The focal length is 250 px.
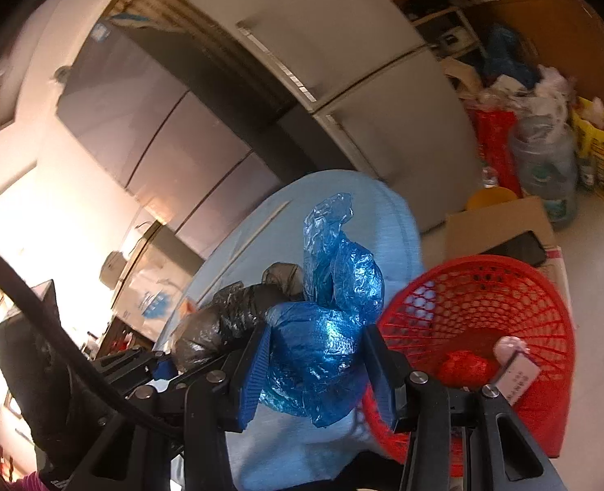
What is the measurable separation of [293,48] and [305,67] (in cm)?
8.2

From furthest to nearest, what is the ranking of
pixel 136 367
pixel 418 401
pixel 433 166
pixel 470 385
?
pixel 433 166, pixel 470 385, pixel 136 367, pixel 418 401

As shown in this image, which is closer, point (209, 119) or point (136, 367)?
point (136, 367)

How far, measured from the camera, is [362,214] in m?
0.381

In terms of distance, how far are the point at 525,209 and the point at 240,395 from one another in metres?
0.524

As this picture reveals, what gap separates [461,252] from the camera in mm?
389

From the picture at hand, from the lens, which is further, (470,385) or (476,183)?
(476,183)

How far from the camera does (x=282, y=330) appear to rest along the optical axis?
0.109 metres

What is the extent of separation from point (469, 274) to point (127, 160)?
3.813 ft

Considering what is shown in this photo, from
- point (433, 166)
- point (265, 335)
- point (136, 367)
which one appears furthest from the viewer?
point (433, 166)

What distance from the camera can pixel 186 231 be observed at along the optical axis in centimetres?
104.3

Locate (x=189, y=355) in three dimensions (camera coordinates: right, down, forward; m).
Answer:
(-0.075, 0.070, 0.141)

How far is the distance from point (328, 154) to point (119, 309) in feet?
6.227

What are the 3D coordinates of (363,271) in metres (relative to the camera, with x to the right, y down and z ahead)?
(0.031, 0.013, 0.123)

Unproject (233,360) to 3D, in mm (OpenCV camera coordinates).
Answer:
(-27, 44, 88)

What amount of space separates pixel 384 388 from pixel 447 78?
3.129ft

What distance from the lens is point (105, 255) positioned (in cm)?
199.5

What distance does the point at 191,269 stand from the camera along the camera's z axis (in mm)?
1294

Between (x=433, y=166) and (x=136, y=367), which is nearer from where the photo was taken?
(x=136, y=367)

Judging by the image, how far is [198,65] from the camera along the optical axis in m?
0.858

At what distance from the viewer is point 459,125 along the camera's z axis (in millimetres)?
708

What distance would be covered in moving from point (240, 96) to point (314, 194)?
2.826ft

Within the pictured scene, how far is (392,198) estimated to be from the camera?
14.81 inches
